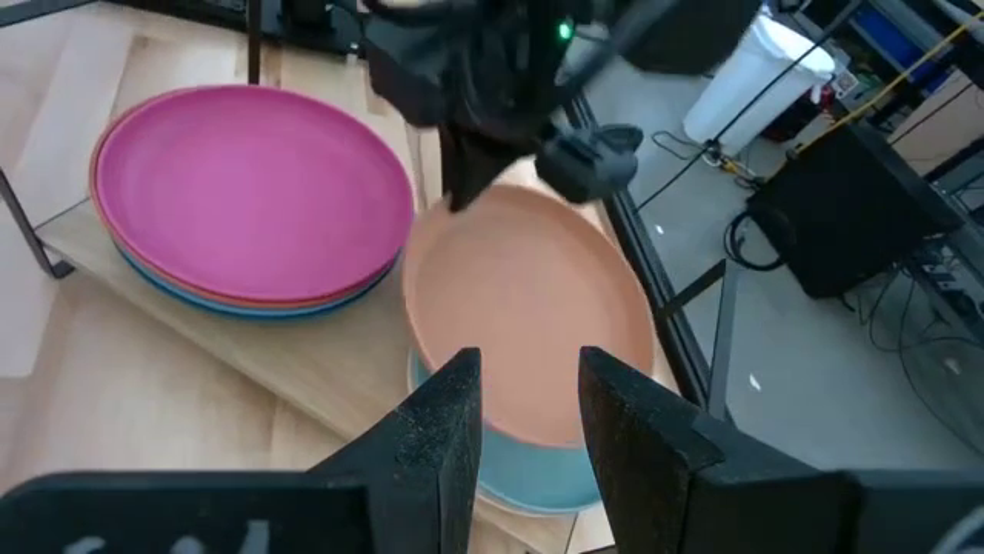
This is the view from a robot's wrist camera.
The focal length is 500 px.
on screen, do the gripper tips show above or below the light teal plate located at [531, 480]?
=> In the photo, the gripper tips are above the light teal plate located at [531, 480].
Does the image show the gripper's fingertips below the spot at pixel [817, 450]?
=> No.
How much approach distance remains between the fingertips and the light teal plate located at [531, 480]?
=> About 0.162 metres, forward only.
